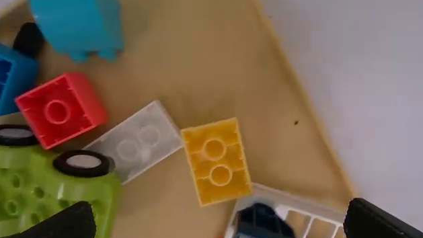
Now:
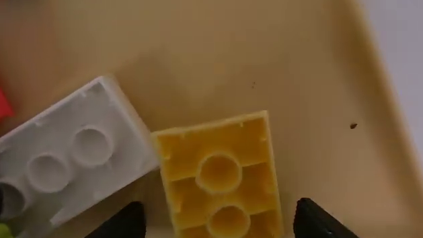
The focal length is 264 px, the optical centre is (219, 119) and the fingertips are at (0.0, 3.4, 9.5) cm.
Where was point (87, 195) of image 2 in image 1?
[147, 162]
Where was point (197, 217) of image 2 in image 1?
[204, 173]
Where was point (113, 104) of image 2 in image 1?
[160, 115]
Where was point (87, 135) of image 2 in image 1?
[147, 131]
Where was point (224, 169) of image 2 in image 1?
[217, 147]
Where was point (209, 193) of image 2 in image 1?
[209, 160]
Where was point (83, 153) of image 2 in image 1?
[145, 141]
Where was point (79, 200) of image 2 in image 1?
[142, 165]
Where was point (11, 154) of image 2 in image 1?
[108, 141]
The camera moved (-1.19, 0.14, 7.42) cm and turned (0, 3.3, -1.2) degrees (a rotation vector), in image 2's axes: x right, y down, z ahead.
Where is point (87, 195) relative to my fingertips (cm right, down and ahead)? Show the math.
Match in image 1: (147, 162)
Lens distortion: small
Without the rotation = (147, 162) rotated by (0, -3.3, 1.2) degrees = (129, 161)
Disparity in x = 129 - 87 = 42 px
Pixels from centre = 129 - 219 = -90 px
Depth = (focal length * move right - pixels from centre * move ahead) / disparity = (264 * (-1.19) - (-90) * 7.42) / 42 = (-314.16 - (-667.8)) / 42 = 353.64 / 42 = 8.4 cm
Right of the camera = (x - centre x) * depth / focal length = (87 - 219) * 8.4 / 264 = -4.2 cm
Down from the camera = (y - centre y) * depth / focal length = (195 - 119) * 8.4 / 264 = 2.4 cm
Offset = (right, down, depth) - fingertips = (-4.2, 2.4, 8.4) - (0.0, 3.4, 9.5) = (-4.2, -1.0, -1.1) cm
Would closing now pinch that exact spot? maybe
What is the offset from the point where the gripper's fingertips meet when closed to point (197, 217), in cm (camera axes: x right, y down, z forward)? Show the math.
Match in image 1: (204, 173)
Lens distortion: small
Without the rotation = (204, 173) rotated by (0, -3.3, 1.2) degrees = (188, 173)
Disparity in y = 173 - 217 = -44 px
Pixels from centre = 173 - 119 = 54 px
Depth = (focal length * move down - pixels from centre * move ahead) / disparity = (264 * 0.14 - 54 * 7.42) / (-44) = (36.96 - 400.68) / (-44) = -363.72 / (-44) = 8.3 cm
Right of the camera = (x - centre x) * depth / focal length = (197 - 219) * 8.3 / 264 = -0.7 cm
Down from the camera = (y - centre y) * depth / focal length = (217 - 119) * 8.3 / 264 = 3.1 cm
Offset = (right, down, depth) - fingertips = (-0.7, 3.1, 8.3) - (0.0, 3.4, 9.5) = (-0.7, -0.3, -1.2) cm
Would closing now pinch that exact spot? yes
